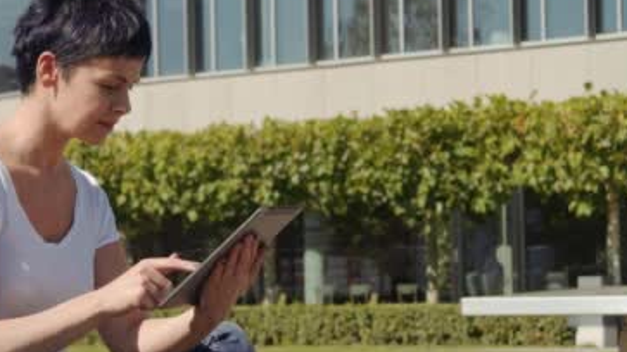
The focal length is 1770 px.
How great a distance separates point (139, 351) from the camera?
3781 mm

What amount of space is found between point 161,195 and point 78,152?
6.82 ft

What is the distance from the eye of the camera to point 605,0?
1219 inches

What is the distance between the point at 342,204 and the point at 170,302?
26.4 metres

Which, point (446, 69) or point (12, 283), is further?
point (446, 69)

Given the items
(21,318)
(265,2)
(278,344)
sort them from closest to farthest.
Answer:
1. (21,318)
2. (278,344)
3. (265,2)

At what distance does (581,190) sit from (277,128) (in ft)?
18.0

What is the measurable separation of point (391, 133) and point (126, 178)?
5383 millimetres

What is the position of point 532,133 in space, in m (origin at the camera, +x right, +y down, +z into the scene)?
(3.43, -0.66, 27.88)

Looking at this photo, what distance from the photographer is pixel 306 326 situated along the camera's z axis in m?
28.8

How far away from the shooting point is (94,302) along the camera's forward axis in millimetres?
3414

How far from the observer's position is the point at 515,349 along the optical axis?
2513cm

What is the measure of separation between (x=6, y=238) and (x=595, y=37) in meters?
28.1

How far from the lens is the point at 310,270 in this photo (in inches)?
1363

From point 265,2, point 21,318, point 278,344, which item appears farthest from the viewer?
point 265,2

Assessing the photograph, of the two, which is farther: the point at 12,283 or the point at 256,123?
the point at 256,123

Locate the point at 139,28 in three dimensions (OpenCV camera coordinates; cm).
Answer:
(-36, -30, 364)

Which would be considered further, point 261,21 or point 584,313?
point 261,21

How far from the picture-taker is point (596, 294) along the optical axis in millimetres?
9108

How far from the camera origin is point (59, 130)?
3698 millimetres

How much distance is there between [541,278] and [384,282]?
3146mm

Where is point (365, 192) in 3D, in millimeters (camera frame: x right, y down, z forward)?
(856, 272, 29331)

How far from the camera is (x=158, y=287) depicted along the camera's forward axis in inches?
134
